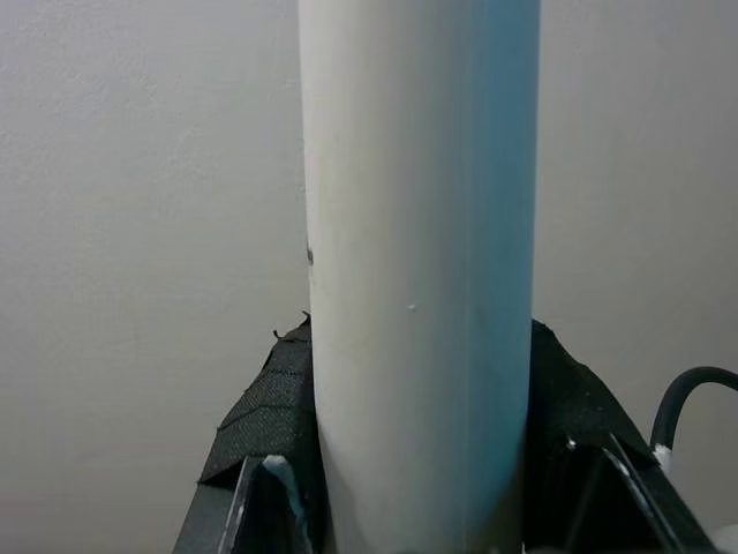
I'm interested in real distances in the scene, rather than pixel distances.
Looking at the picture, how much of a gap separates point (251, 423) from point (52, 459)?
0.439m

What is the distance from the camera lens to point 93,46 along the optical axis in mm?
331

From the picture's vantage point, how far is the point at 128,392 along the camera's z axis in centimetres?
39.0

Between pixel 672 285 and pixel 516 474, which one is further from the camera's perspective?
pixel 672 285

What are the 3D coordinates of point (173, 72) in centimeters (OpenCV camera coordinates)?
(-14.4, -14.7, 33.9)

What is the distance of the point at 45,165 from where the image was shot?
1.128 feet

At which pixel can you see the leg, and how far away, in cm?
(420, 264), 5.8 cm

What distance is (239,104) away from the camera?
0.347 metres

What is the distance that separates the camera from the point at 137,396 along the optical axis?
391 mm

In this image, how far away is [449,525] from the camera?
0.211ft

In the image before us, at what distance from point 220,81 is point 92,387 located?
0.874 ft

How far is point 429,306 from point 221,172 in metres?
0.333

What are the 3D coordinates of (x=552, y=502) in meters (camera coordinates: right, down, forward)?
(0.025, 0.031, 0.064)

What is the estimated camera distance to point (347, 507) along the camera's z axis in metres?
0.067

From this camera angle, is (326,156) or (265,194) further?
(265,194)

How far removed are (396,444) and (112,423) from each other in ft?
1.353

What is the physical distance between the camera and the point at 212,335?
0.385 metres
